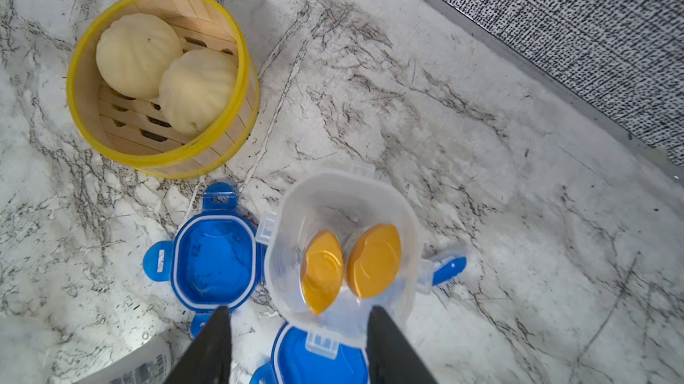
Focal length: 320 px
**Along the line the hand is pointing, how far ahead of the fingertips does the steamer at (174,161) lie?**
16.5 cm in the pointing direction.

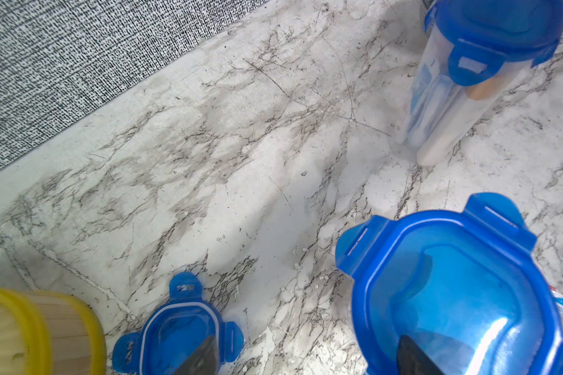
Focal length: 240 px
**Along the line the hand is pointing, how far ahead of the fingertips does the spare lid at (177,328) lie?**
9.5 cm in the pointing direction.

